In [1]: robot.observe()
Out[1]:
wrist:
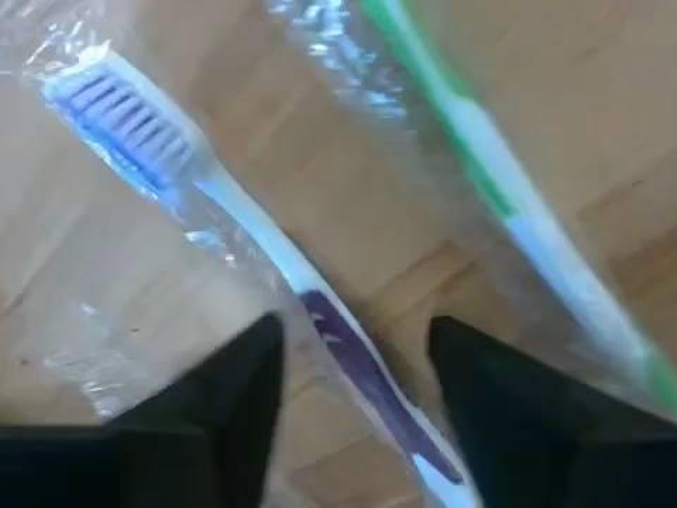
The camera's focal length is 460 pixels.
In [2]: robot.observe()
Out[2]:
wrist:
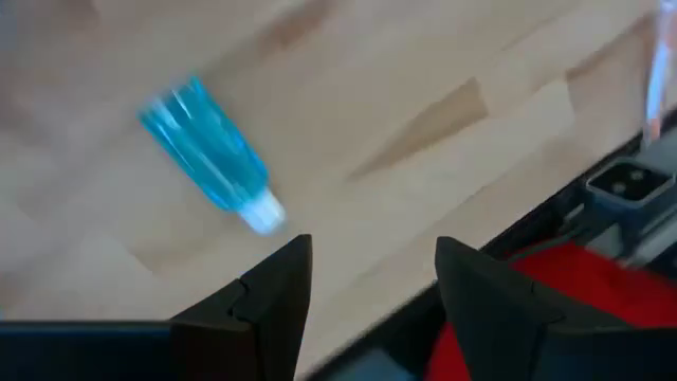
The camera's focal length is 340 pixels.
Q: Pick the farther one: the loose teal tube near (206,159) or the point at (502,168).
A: The point at (502,168) is more distant.
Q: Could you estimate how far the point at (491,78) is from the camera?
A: Roughly 246 millimetres from the viewpoint.
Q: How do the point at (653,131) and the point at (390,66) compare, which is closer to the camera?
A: I'd say the point at (390,66).
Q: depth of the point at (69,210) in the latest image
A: Approximately 189 millimetres.
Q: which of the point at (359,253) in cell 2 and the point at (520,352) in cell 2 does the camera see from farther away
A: The point at (359,253) in cell 2 sits farther back.
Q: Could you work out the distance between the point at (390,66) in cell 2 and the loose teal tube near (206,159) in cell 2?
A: Roughly 127 millimetres in a straight line.
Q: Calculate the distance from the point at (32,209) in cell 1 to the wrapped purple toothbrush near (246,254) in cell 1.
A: Around 43 millimetres.
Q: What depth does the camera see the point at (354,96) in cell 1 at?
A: The camera is 60 millimetres from the point at (354,96) in cell 1.
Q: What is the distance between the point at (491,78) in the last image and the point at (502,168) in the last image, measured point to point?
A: The distance is about 74 millimetres.
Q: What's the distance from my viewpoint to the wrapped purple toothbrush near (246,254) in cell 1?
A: 75 millimetres from the camera.
